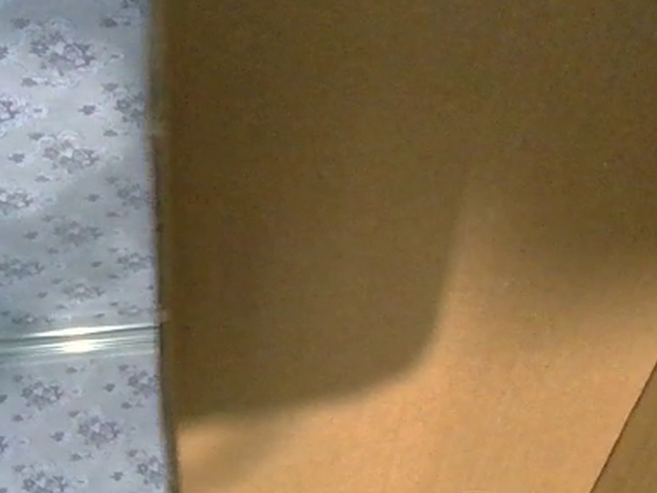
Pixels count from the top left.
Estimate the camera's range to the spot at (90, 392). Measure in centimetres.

82.1

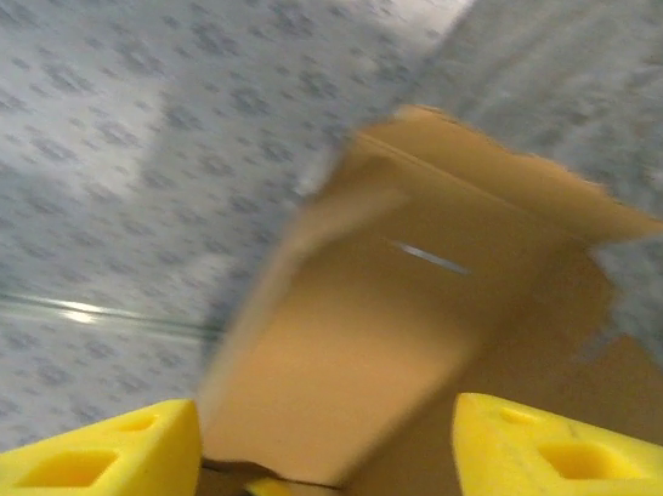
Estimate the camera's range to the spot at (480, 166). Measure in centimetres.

18.7

